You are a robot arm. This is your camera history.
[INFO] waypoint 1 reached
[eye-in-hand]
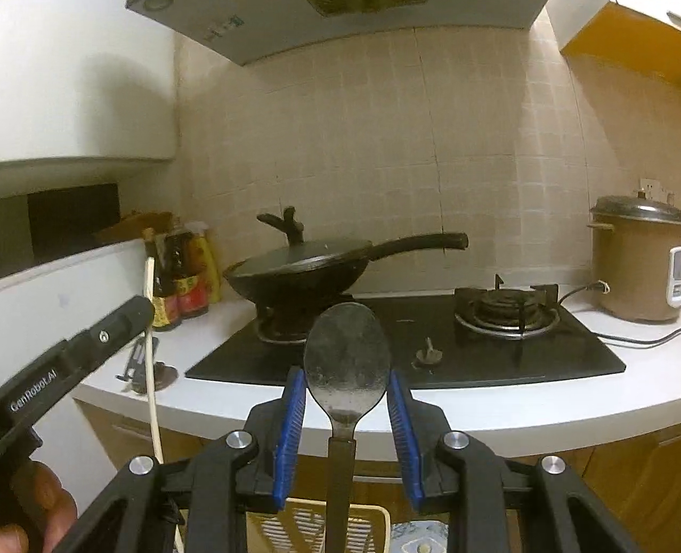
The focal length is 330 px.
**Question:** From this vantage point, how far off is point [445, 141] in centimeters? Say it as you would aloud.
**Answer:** Seventy-nine centimetres.

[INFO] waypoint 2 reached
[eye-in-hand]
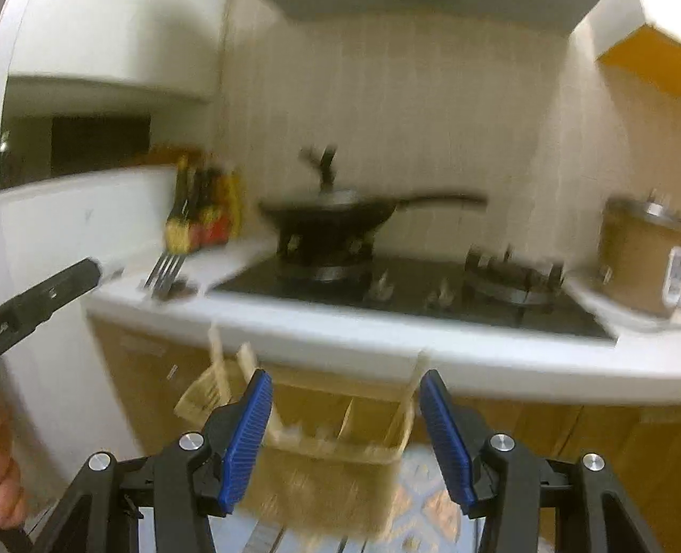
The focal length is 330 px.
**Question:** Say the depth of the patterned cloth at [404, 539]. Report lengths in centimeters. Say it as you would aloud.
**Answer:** Twenty-four centimetres.

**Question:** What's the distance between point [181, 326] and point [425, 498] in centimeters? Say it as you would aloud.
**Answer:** Forty-four centimetres.

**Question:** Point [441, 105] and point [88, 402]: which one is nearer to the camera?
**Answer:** Point [88, 402].

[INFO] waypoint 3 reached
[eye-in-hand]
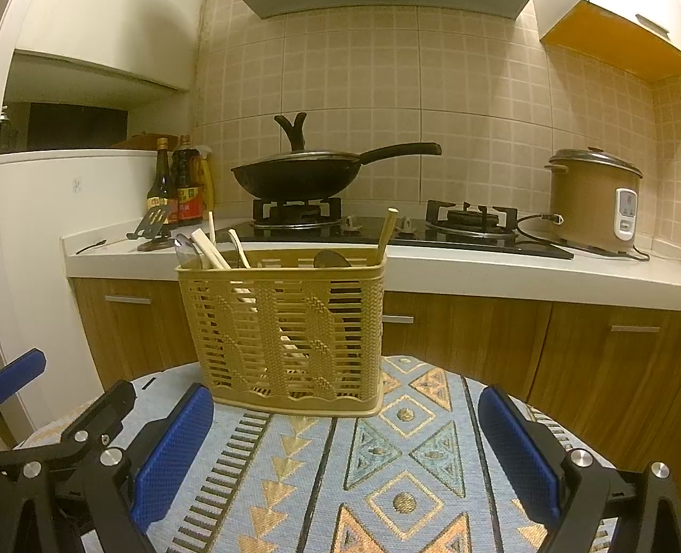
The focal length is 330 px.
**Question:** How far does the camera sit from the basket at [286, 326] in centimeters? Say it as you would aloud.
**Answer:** Twenty-seven centimetres.

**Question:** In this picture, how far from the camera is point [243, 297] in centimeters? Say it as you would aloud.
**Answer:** Twenty-six centimetres.

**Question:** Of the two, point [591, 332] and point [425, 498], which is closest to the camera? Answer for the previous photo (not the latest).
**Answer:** Point [425, 498].

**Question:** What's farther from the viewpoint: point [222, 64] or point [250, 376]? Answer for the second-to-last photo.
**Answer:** Point [222, 64].

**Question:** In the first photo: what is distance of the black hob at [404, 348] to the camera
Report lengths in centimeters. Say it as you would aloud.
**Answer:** Fifty-four centimetres.

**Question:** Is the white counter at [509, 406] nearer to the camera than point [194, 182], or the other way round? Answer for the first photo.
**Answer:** The white counter at [509, 406].

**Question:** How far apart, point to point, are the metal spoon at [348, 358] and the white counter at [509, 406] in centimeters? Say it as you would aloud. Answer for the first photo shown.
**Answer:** Thirty-two centimetres.

